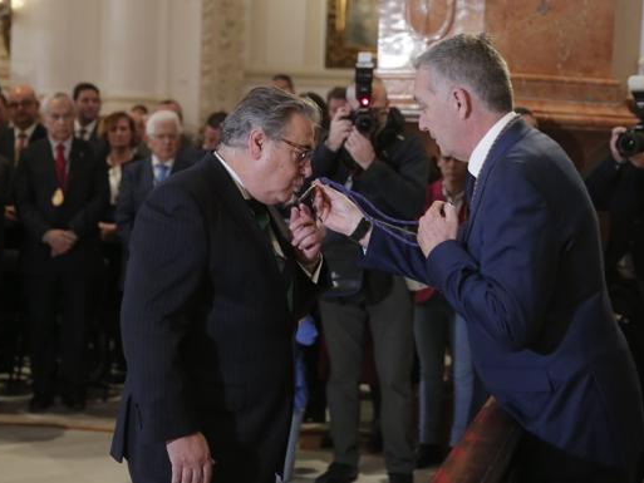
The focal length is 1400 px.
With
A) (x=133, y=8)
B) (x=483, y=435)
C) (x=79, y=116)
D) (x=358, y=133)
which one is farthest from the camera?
(x=133, y=8)

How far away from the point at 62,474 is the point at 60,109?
2633mm

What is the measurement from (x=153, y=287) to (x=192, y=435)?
39 centimetres

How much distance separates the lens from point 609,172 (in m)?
6.52

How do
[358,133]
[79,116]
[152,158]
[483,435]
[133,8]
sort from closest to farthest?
[483,435], [358,133], [152,158], [79,116], [133,8]

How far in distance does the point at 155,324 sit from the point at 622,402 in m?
1.20

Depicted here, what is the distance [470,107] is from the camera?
3491mm

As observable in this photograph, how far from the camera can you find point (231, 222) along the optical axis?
368 centimetres

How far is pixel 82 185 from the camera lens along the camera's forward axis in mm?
8655

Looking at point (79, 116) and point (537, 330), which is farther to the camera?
point (79, 116)

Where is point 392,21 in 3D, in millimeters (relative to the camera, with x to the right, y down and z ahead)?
(379, -1184, 7540)

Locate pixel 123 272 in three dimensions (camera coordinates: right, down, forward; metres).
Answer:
(-1.24, 0.20, 8.79)

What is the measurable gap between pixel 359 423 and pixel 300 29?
10.3 metres

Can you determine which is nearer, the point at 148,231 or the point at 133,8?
the point at 148,231

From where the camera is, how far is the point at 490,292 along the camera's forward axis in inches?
130

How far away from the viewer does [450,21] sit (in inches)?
287

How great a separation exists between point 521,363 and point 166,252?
0.94 metres

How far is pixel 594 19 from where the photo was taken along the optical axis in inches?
283

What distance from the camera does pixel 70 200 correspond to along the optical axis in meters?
8.62

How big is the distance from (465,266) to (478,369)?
1.22 ft

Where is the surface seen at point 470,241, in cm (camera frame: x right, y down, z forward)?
(37, 0, 352)

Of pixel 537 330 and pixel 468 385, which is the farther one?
pixel 468 385

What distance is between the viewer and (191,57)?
15.6 m
